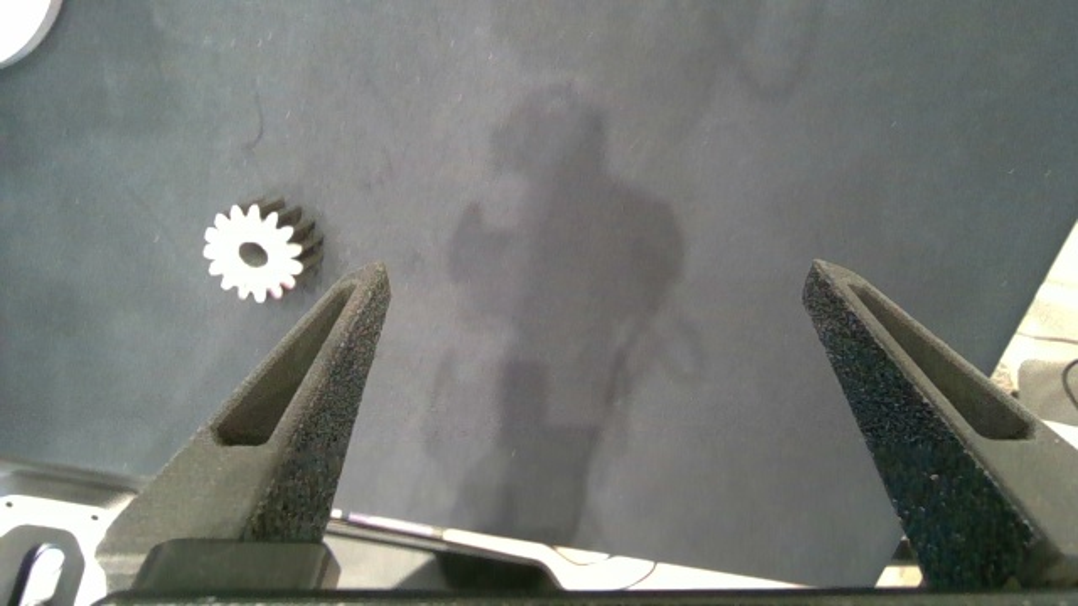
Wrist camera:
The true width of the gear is 5.6 cm.
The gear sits 27.8 cm from the camera.
